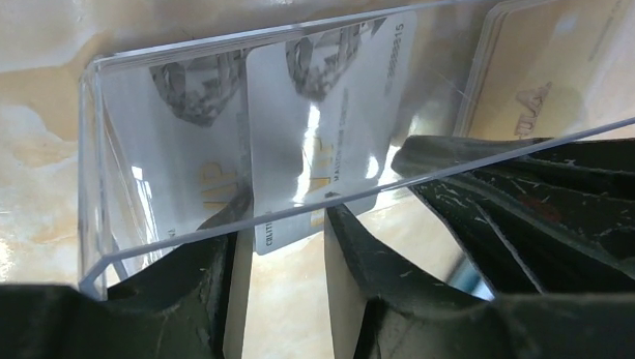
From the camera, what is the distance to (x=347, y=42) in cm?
12.9

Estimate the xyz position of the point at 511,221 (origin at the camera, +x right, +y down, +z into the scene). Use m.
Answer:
(0.054, 0.012, 0.131)

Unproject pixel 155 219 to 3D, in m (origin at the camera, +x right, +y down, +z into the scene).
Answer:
(-0.053, 0.013, 0.144)

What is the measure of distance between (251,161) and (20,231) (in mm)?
74

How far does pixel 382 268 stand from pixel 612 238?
5.2cm

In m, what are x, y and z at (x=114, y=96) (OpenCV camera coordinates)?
(-0.053, -0.022, 0.112)

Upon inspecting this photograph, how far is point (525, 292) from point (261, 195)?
88mm

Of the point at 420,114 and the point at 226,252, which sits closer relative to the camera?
the point at 226,252

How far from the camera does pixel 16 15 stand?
0.090 meters

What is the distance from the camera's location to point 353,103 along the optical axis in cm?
14.4

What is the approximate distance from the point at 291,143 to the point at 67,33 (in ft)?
0.231

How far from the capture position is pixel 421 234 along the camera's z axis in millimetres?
234

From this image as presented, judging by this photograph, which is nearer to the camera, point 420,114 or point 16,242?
point 16,242

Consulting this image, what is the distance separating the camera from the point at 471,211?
14.4 centimetres

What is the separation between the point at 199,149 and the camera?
0.132 meters

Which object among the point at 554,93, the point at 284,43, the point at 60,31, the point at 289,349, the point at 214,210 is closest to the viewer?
the point at 60,31

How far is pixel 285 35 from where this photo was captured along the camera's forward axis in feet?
0.395

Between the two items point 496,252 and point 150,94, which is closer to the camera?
point 150,94

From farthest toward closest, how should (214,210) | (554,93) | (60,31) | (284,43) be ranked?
(554,93)
(214,210)
(284,43)
(60,31)

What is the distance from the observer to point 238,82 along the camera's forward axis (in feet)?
0.403

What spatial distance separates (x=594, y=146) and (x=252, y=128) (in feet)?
0.305

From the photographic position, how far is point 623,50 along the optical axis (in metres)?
0.189

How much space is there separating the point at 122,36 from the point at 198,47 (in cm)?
1.9
